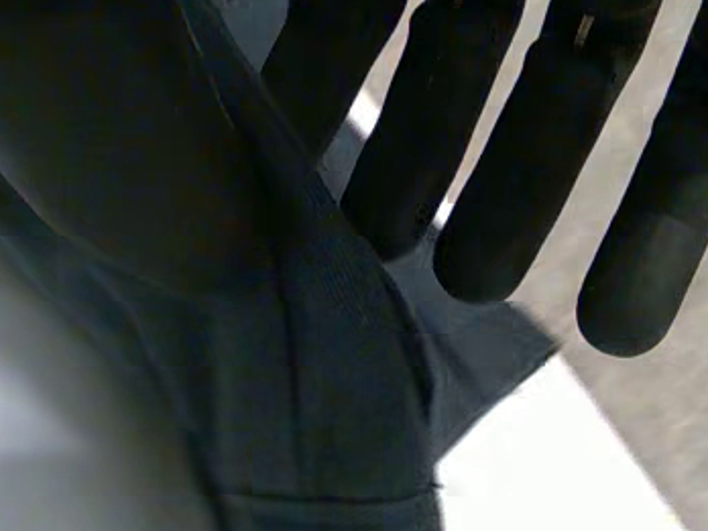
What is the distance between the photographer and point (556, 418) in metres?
0.487

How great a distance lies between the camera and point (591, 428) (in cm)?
52.7

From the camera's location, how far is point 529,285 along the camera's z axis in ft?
2.073

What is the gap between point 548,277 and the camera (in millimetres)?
626

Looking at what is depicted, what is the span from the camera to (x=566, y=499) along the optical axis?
401 mm

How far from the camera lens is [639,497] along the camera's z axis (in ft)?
1.638

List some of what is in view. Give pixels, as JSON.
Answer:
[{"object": "cloth", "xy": [300, 375]}]

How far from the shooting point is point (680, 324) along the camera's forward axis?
22.18 inches

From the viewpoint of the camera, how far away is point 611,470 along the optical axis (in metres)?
0.496

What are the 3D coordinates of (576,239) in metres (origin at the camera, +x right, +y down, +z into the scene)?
(0.173, -0.020, 0.620)

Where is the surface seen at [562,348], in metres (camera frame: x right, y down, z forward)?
(0.160, 0.064, 0.609)
